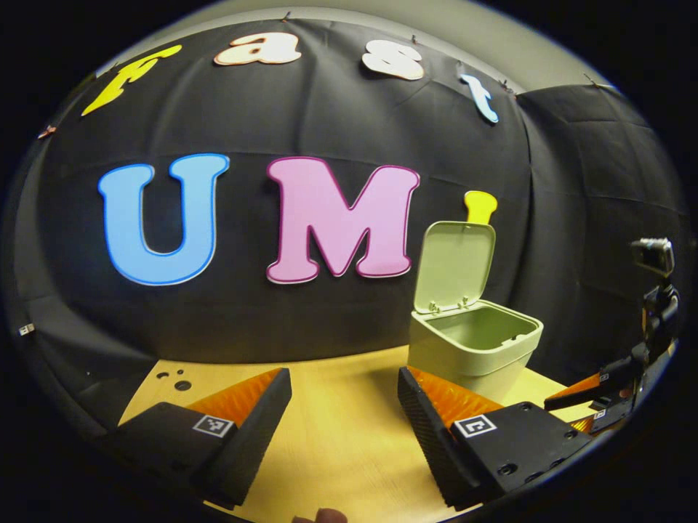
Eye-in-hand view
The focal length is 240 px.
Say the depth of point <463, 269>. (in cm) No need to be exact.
Point <463, 269> sits about 43 cm away.
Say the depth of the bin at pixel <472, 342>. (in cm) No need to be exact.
The bin at pixel <472, 342> sits about 46 cm away.
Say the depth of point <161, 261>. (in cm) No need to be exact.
Point <161, 261> sits about 37 cm away.
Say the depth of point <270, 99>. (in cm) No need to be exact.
Point <270, 99> sits about 37 cm away.
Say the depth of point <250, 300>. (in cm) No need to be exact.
Point <250, 300> sits about 49 cm away.
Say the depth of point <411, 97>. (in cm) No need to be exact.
Point <411, 97> sits about 47 cm away.
